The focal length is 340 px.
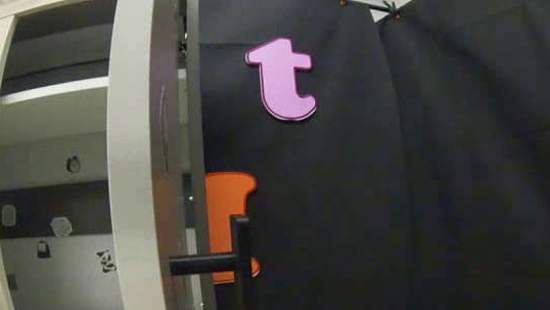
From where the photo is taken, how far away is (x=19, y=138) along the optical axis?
504 millimetres

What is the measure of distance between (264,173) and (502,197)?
0.616 metres

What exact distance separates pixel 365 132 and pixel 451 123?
25.8cm

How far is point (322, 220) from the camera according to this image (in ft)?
2.738

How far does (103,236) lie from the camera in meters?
0.552

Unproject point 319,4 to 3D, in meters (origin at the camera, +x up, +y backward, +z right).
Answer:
(0.625, -1.068, 0.169)

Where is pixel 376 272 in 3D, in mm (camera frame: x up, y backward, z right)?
(-357, -823, 291)

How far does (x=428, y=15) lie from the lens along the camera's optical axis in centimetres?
94.5

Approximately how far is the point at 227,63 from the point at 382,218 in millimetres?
659

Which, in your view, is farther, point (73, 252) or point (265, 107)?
point (265, 107)

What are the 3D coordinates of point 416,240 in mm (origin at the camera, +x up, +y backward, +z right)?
(-258, -838, 408)

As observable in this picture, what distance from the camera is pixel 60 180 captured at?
1.806 feet

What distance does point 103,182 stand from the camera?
1.871 feet

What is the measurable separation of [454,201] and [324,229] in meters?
0.368

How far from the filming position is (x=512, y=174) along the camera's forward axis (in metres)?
0.645

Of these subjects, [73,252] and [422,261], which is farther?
[422,261]

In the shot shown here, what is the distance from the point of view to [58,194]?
1.789ft

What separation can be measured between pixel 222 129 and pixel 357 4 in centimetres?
80.1

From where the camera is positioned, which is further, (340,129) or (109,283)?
(340,129)

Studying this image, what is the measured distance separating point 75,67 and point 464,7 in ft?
3.554

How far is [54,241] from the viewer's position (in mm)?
525
